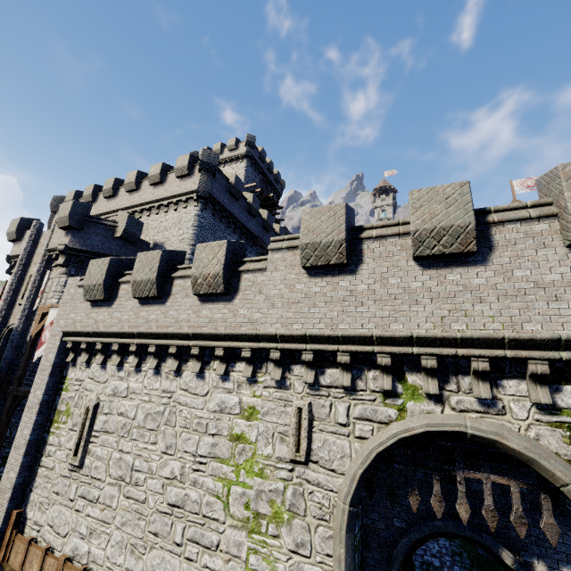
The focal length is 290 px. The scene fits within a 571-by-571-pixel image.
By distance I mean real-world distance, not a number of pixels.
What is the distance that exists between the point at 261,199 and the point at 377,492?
37.3 meters

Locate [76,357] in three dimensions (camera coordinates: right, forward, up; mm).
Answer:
(-9160, 12500, -3145)

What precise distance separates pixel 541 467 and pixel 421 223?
5.47m

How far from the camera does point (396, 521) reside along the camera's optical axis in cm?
823

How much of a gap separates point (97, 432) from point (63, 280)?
12809 mm

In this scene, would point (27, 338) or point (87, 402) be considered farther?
point (27, 338)

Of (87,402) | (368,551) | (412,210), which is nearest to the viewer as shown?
(412,210)

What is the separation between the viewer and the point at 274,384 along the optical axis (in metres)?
8.37

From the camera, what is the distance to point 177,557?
7977 mm

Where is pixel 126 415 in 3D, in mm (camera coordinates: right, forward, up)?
(-5766, 10336, -4700)

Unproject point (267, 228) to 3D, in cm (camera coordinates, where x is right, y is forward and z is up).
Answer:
(-192, 2995, 594)

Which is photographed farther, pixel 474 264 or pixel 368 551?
pixel 368 551

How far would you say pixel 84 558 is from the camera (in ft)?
30.1

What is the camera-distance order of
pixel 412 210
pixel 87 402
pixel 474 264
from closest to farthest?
pixel 474 264, pixel 412 210, pixel 87 402

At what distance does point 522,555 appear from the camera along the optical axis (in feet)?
23.1

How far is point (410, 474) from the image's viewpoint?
6891 mm

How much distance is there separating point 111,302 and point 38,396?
4947 mm

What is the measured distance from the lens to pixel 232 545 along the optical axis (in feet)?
24.6

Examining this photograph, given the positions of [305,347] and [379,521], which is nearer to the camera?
[305,347]

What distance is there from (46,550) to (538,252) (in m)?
17.1

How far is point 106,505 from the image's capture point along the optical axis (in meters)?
9.47

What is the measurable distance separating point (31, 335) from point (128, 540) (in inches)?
485

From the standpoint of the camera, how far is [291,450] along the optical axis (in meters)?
7.48
